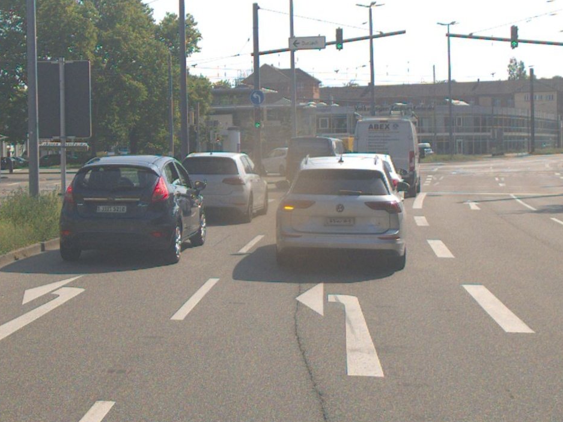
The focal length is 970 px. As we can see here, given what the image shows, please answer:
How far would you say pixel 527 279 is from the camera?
1229 centimetres

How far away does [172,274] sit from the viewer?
1205 centimetres

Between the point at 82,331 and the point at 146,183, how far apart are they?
5.26m

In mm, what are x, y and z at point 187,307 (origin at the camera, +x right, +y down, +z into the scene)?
(-923, 906, 9581)

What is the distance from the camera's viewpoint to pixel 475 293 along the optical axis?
36.0 ft

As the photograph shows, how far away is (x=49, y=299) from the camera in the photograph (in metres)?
9.87

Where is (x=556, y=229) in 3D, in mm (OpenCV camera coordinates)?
(5440, 317, 20139)

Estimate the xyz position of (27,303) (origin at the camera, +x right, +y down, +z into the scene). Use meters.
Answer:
(-2.57, 0.90, 9.71)

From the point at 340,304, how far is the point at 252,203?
36.1 feet

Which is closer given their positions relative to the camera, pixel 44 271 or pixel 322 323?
pixel 322 323

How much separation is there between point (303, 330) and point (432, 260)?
6.05 metres

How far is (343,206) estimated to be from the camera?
12.2m

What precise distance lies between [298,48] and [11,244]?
2773 cm

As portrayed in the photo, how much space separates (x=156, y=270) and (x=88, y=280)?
4.51 ft

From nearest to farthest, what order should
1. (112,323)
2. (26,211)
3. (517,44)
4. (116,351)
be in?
(116,351) → (112,323) → (26,211) → (517,44)

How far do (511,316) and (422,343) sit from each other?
1.75m

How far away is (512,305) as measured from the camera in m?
10.3

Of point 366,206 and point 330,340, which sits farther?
point 366,206

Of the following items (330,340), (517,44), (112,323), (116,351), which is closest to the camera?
(116,351)

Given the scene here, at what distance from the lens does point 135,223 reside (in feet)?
41.9

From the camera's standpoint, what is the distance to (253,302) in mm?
10054

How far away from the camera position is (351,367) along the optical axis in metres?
7.09

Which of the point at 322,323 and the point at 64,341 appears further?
the point at 322,323
